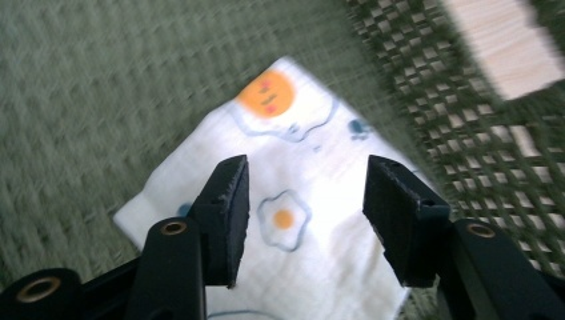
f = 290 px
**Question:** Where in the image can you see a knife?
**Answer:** Can't see any knife

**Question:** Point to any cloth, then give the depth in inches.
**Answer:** column 280, row 126, 6.9 inches

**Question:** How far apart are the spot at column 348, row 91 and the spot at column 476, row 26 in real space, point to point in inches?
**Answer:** Approximately 6.1 inches

